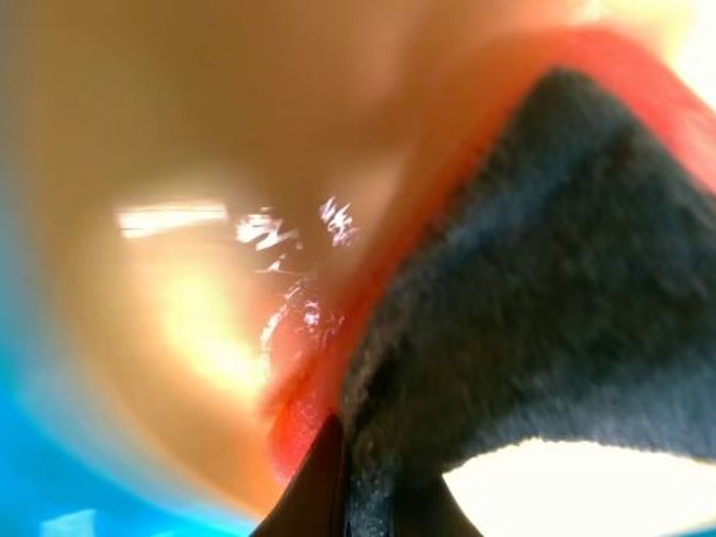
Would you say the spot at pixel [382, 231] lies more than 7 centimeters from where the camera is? yep
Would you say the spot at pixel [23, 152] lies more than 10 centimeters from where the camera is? nope
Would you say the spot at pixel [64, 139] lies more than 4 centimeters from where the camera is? yep
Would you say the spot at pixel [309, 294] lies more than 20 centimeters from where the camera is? nope
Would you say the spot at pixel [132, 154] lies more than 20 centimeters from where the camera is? nope
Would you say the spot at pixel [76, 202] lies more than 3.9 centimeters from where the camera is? yep
